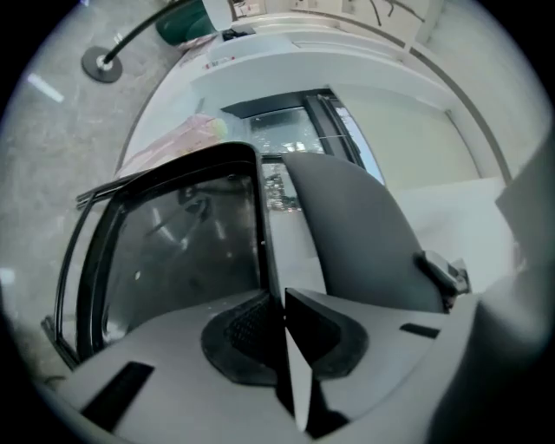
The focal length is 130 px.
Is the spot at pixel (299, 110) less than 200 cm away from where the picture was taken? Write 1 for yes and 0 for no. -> 1
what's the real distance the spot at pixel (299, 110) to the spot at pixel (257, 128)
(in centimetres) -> Approx. 31.4 cm
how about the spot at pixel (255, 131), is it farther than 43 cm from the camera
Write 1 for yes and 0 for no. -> 1
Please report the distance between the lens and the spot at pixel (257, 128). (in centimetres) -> Approx. 72.6 cm
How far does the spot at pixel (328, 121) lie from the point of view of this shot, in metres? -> Approx. 0.576 m
